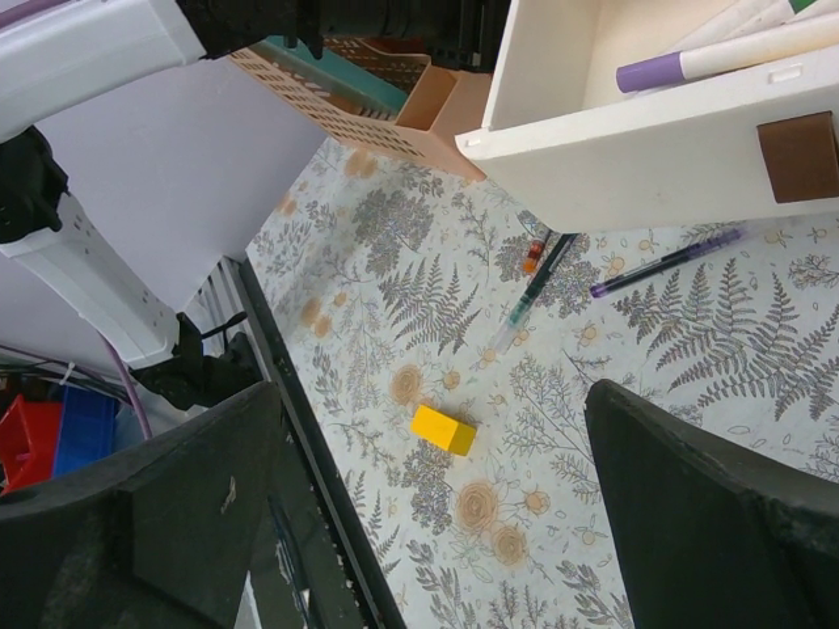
Query: Determine if the end effector, advanced 0.051 meters along its pointing direction, would still be short of the drawer at (x=610, y=160).
[A] Yes
[B] No
Result: A
Query: how far is the marker at (x=814, y=33) in front of gripper along the direction its pointing
[A] 0.07 meters
[B] 0.14 meters
Result: B
Query: Is the purple pen at (x=734, y=235) still farther away than 0.5 meters along the line the tool tip is pointing?
[A] No
[B] Yes
Result: A
Query: The marker at (x=814, y=33) sits on which side of the fingers, left or right?
[A] right
[B] left
Result: A
Query: Do you need to move left to be aligned with the purple pen at (x=734, y=235)?
[A] Yes
[B] No
Result: B
